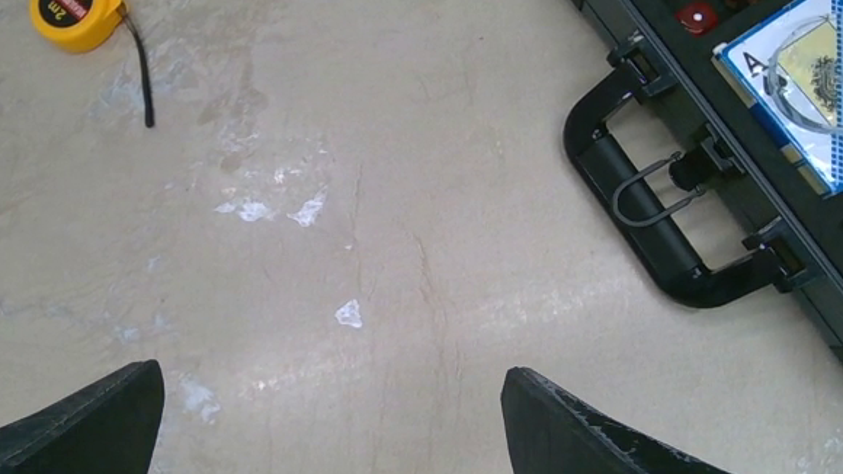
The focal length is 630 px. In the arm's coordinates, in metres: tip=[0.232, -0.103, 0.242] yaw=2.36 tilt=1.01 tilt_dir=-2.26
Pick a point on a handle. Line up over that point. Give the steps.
Handle: at (702, 288)
Where the gripper would land: (407, 377)
Error right in the image ≈ 0.163 m
Error up in the image ≈ 0.047 m
Image right, in the arm's axes = (cos(yaw), sin(yaw)) = (cos(2.36), sin(2.36)) = (-0.710, 0.704)
Image up, in the arm's axes = (-sin(yaw), cos(yaw)) = (-0.704, -0.710)
Move = error right × image right + error up × image up = 0.163 × (-0.710, 0.704) + 0.047 × (-0.704, -0.710) = (-0.149, 0.081) m
Target = tip + move = (0.232, -0.103) + (-0.149, 0.081) = (0.083, -0.022) m
Distance to move = √((-0.149)² + 0.081²) = 0.170 m
Lined up before the move (within 0.02 m)? 0.170 ≥ 0.02, so no
